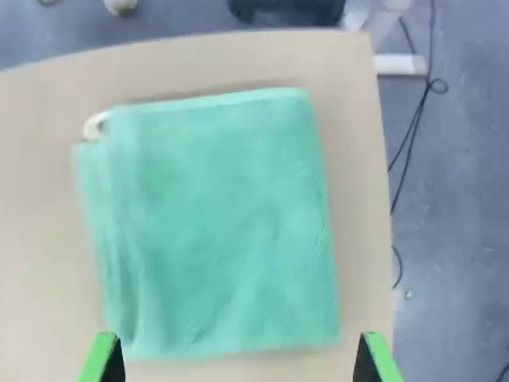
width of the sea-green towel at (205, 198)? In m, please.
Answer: approximately 0.17 m
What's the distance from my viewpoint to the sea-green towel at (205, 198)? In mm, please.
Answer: approximately 278 mm
